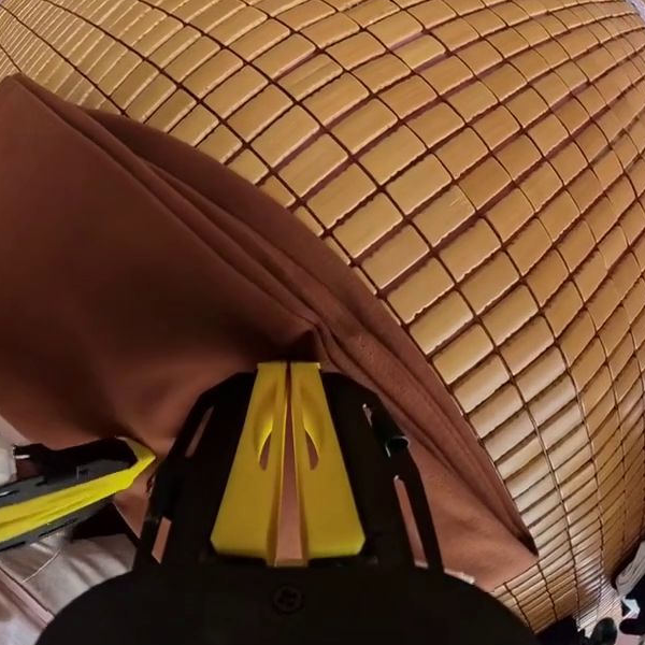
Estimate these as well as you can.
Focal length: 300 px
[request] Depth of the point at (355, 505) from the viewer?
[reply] Close to 6.3 cm.
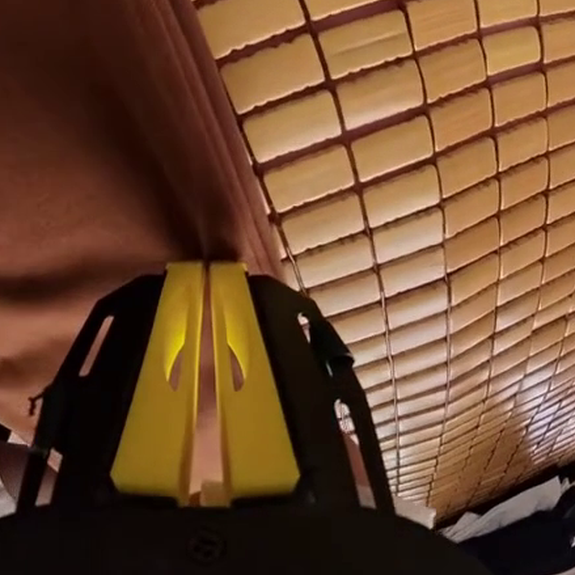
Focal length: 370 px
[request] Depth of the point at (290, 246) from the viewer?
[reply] Close to 21.4 cm.
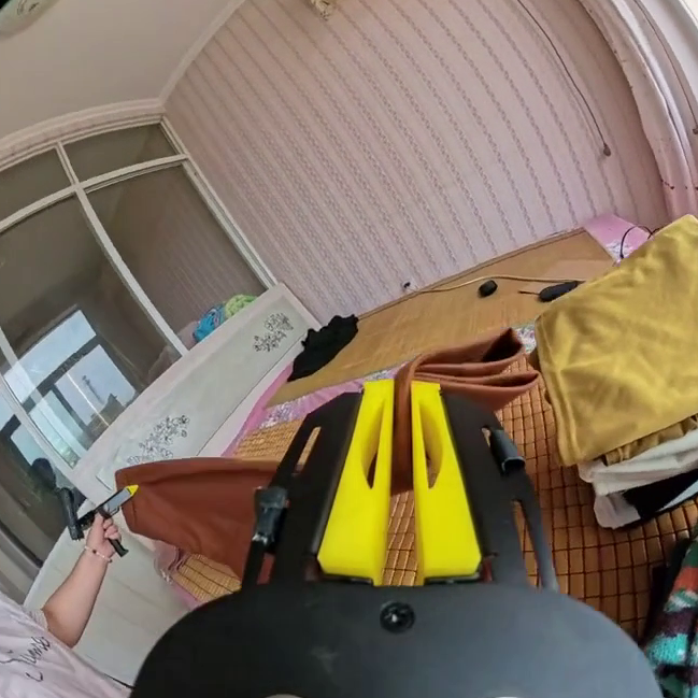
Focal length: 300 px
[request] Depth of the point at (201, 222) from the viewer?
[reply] Close to 227.8 cm.
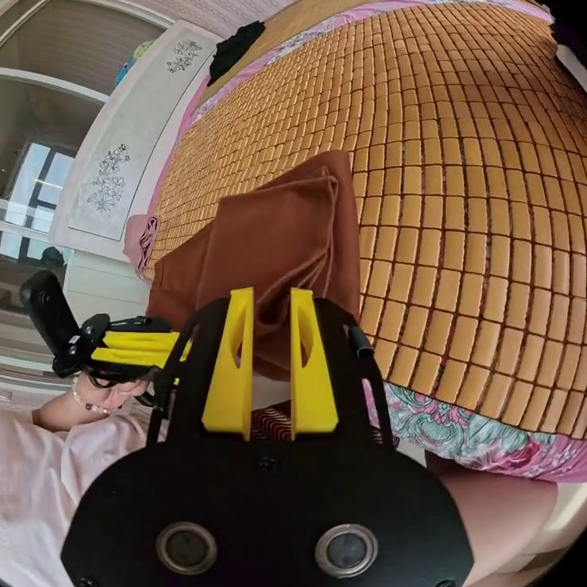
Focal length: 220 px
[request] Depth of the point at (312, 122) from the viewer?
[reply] Close to 37.7 cm.
